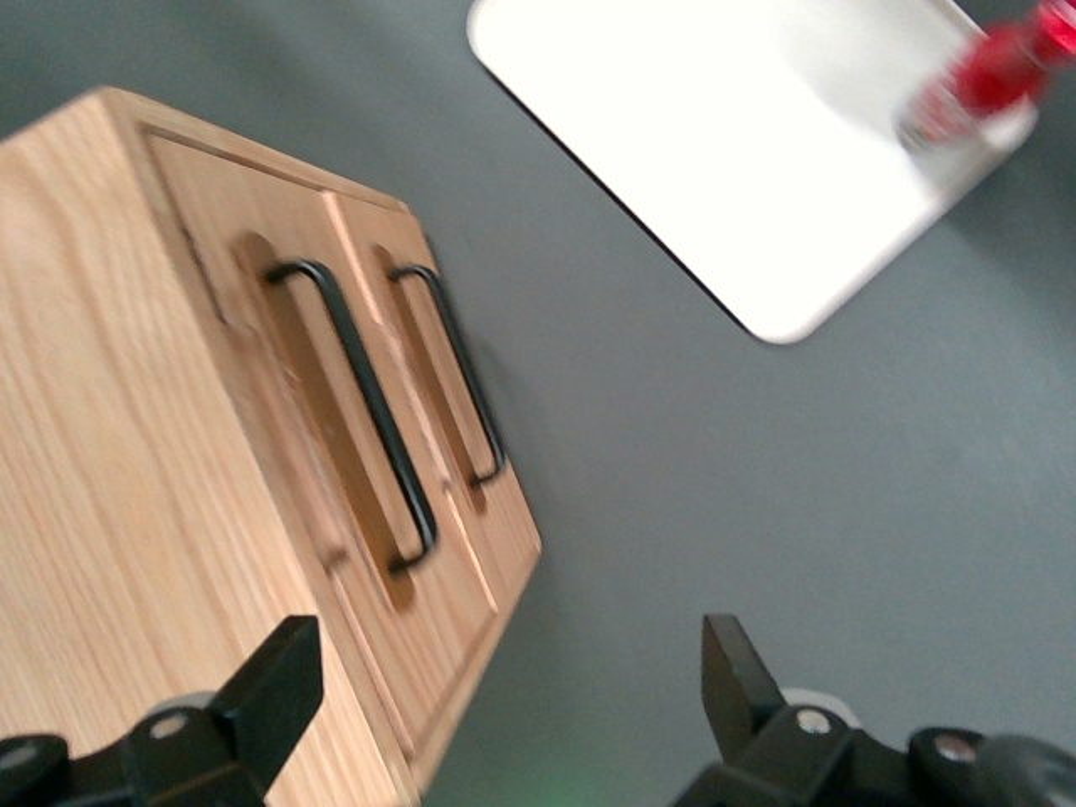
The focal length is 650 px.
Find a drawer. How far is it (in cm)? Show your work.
Pixel: (421, 617)
Opposite edges: (234, 162), (453, 689)
Size in the image = sqrt((453 - 234)**2 + (689 - 162)**2) = 571 px
Physical size ~ 31.0 cm
Distance from the camera = focal length * physical size / size in the image = 650 * 31.0 / 571 = 35.3 cm
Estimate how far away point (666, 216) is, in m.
0.546
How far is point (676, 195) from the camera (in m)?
0.542
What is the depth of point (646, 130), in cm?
53.7
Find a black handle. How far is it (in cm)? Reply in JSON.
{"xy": [315, 269], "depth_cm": 31.5}
